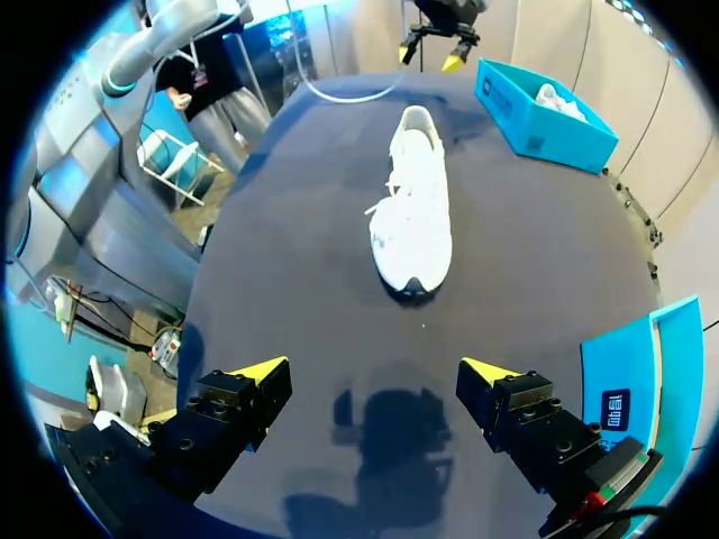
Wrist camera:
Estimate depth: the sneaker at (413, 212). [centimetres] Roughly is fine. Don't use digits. twenty-six centimetres
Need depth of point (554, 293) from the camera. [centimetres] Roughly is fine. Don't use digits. twenty-eight centimetres
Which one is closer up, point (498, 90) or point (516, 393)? point (516, 393)
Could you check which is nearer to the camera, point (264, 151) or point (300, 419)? point (300, 419)
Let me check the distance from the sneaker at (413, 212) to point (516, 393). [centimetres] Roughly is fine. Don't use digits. twenty-three centimetres
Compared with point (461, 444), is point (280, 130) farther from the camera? yep
